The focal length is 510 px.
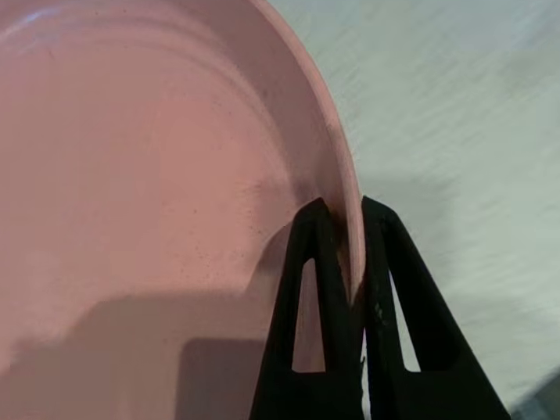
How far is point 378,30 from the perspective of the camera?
260 millimetres

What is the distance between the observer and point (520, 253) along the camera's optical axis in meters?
0.216

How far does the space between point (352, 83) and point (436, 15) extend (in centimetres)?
6.0

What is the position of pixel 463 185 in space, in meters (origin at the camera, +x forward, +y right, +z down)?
(0.228, 0.084, -0.011)

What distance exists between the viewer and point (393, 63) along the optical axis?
0.251 metres

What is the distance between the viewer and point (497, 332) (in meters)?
0.204

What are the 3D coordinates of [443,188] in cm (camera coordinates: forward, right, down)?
(22.8, 7.4, -1.0)

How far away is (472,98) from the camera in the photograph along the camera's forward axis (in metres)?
0.243

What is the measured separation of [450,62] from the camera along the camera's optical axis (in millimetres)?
250

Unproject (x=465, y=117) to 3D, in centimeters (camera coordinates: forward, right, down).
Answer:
(24.0, 8.8, -4.4)

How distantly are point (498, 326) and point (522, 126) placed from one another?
0.321ft

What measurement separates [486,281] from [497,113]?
83 mm

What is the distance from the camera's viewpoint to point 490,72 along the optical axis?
248 mm

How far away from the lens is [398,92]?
0.245 m

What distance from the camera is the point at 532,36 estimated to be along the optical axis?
0.253m
